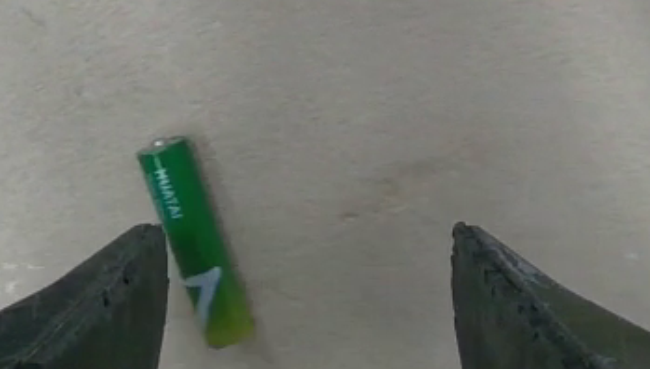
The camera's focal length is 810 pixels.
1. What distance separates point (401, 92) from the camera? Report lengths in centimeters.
17 cm.
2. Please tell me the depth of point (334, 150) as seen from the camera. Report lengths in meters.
0.17 m.
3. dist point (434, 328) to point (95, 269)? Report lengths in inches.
3 in.
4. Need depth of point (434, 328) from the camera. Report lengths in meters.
0.18 m.
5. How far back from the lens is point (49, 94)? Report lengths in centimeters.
16 cm.
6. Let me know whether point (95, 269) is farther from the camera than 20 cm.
No.
